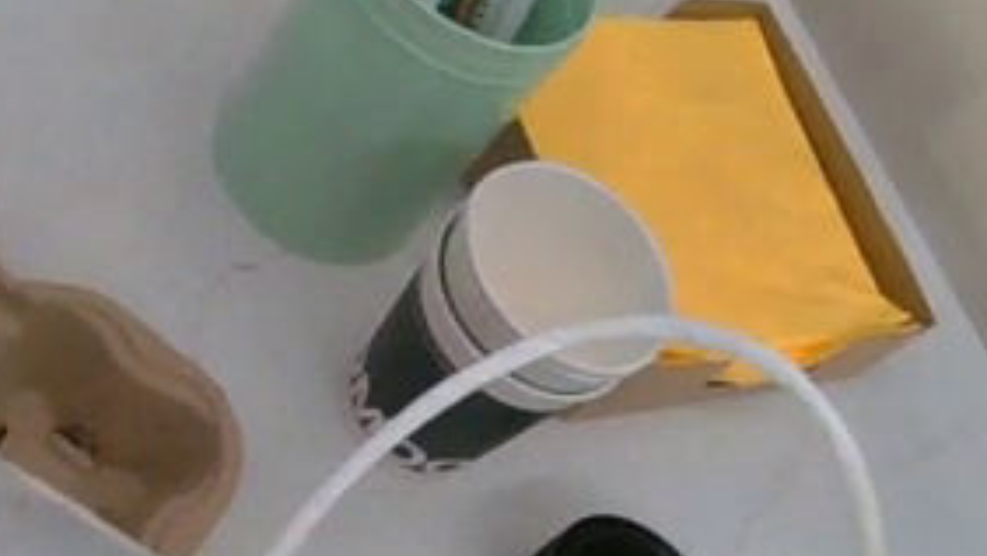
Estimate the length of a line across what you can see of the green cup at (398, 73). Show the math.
True span: about 9.6 cm
Endpoints: (292, 6), (495, 135)
Apparent span = sqrt((495 - 292)^2 + (135 - 6)^2) = 241 px
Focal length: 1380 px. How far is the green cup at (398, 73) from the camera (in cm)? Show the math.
Distance from the camera = focal length * true span / apparent span = 1380 * 9.6 / 241 = 55.0 cm
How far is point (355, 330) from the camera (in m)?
0.608
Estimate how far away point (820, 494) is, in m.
0.678
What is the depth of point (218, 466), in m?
0.455
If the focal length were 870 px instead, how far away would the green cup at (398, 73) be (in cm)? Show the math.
Distance from the camera = focal length * true span / apparent span = 870 * 9.6 / 241 = 34.7 cm
